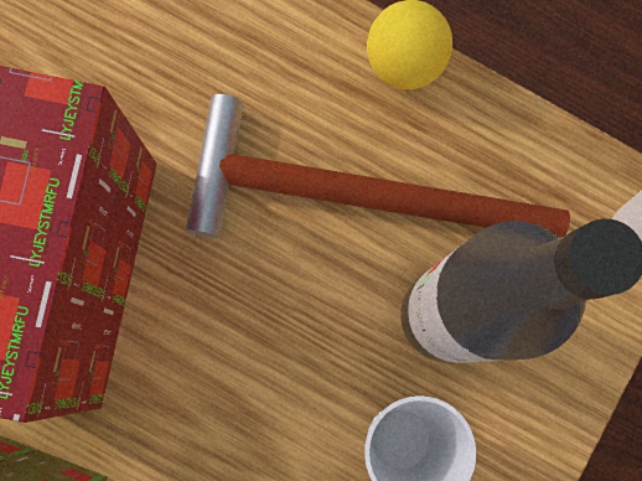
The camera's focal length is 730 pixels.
Q: How much distance separates the camera from the box located at column 40, row 254 in mm?
A: 415
Q: Give me the range from the camera to the ball located at column 409, row 45. Report lengths in mm.
A: 550
Q: Guess how far point column 294, row 89 is from the lens. Report lengths in mm.
A: 608
Q: Which is the more faraway one, point column 303, row 48 or point column 74, row 474?
A: point column 303, row 48
Q: Depth of point column 405, row 3 from the viewer in mm?
A: 562
